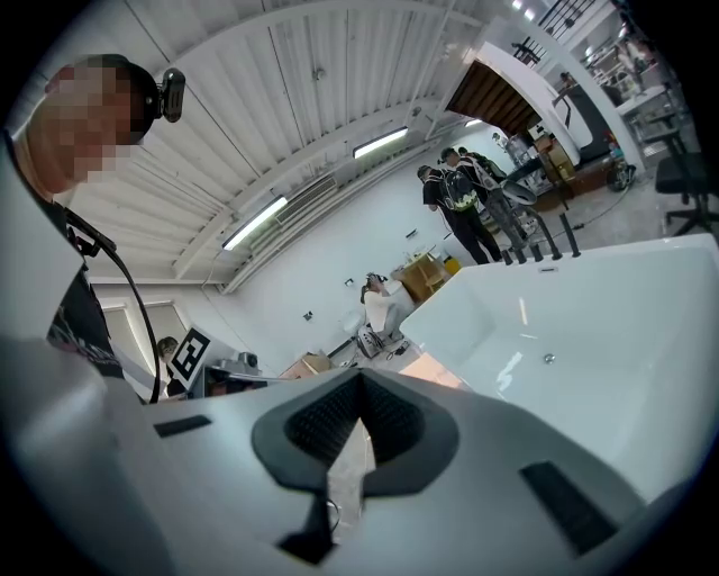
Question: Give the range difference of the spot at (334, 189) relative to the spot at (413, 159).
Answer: Approximately -0.59 metres.

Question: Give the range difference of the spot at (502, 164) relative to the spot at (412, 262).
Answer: Approximately 0.72 metres.

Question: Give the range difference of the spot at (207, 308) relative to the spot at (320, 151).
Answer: Approximately 0.40 metres.

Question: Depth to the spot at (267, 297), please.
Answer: Approximately 3.12 metres.

